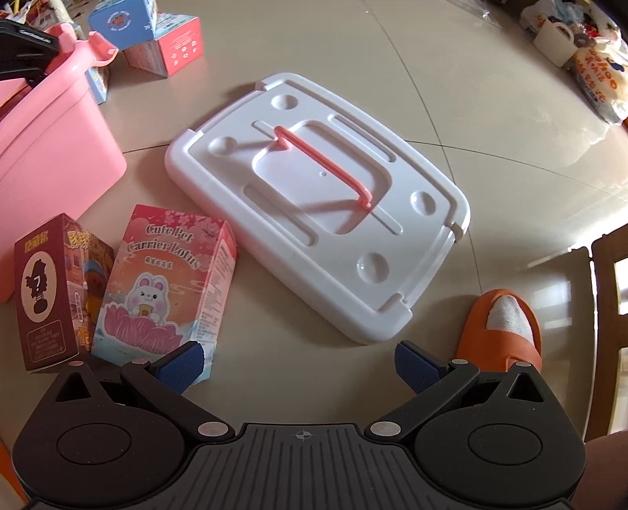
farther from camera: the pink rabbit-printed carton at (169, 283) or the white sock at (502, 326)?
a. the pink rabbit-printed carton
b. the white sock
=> b. the white sock
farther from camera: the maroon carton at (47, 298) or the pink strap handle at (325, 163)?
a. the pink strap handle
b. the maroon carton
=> a. the pink strap handle
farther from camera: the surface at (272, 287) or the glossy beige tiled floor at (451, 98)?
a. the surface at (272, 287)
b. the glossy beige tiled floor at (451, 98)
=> b. the glossy beige tiled floor at (451, 98)
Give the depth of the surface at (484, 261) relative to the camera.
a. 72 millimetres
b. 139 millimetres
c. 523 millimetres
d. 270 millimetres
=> d. 270 millimetres
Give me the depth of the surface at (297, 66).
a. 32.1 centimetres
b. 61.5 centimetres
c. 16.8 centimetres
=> a. 32.1 centimetres
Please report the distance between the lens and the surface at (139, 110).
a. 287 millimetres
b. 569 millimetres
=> a. 287 millimetres
